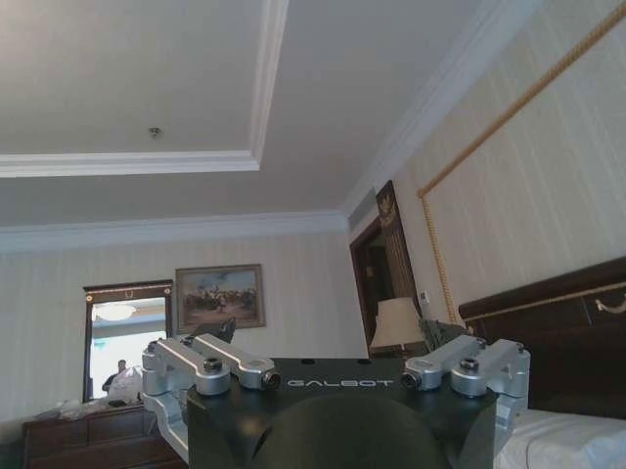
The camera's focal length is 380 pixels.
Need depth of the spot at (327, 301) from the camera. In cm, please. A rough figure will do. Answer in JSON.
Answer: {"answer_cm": 381}
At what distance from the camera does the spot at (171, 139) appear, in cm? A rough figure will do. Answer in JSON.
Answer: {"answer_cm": 271}
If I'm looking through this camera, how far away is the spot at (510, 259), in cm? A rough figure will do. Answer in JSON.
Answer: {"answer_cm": 182}
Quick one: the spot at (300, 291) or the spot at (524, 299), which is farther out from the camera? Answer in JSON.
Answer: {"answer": "spot at (300, 291)"}
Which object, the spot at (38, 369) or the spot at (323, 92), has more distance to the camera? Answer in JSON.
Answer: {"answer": "spot at (38, 369)"}
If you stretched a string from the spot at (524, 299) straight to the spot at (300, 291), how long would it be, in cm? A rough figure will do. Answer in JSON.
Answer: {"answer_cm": 237}
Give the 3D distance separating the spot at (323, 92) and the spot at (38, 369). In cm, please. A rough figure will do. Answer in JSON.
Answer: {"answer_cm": 316}
